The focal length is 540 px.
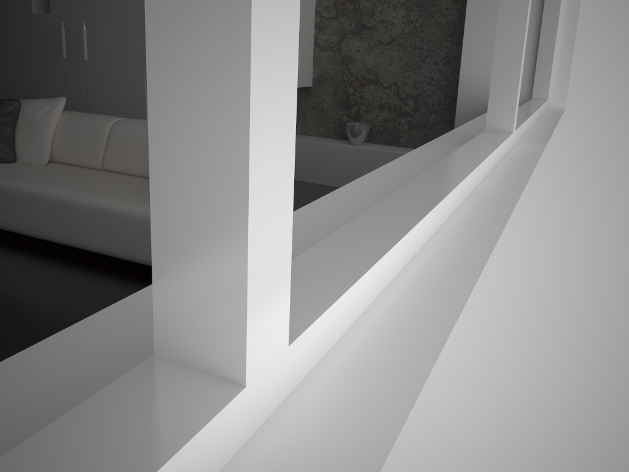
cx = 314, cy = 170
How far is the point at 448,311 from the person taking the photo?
787mm

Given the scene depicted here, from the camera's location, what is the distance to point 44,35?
6.33m

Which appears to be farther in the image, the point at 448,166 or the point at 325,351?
the point at 448,166

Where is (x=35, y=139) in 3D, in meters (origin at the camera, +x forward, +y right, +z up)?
(3.75, -1.93, 0.22)

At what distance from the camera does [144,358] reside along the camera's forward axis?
640 millimetres

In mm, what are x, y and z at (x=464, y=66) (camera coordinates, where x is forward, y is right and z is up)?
(4267, 1185, 823)

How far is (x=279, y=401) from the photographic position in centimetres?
57

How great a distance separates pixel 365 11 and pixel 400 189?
12.8ft

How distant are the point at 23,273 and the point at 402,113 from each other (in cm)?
324

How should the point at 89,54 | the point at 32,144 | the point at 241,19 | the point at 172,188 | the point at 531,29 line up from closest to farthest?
1. the point at 241,19
2. the point at 172,188
3. the point at 32,144
4. the point at 531,29
5. the point at 89,54

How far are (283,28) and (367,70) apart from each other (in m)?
4.55

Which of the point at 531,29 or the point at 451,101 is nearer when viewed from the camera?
the point at 531,29

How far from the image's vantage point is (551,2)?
3.86m

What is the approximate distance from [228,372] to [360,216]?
21.9 inches

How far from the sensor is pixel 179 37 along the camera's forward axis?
1.51 feet

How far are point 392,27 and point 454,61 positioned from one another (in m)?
0.63

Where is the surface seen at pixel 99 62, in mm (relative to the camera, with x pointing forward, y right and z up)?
(6011, -2386, 1200)

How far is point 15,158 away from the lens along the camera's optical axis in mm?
3721

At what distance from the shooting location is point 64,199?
3.04 meters

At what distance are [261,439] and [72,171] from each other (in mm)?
3445

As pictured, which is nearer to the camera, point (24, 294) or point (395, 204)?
point (395, 204)

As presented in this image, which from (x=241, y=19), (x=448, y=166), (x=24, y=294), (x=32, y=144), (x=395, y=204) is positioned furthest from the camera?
(x=32, y=144)

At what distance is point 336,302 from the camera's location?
0.67 metres
